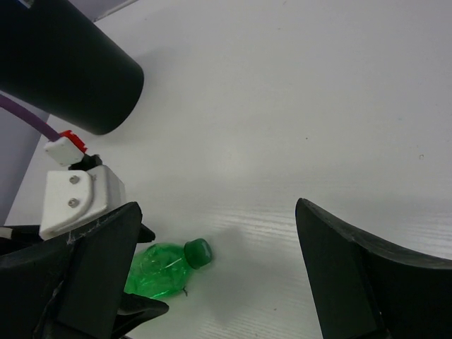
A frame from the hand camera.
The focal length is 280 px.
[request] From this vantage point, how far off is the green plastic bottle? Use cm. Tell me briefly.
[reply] 32.8 centimeters, roughly.
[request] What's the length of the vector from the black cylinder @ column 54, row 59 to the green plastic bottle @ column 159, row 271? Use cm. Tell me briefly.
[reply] Close to 33.5 centimeters.
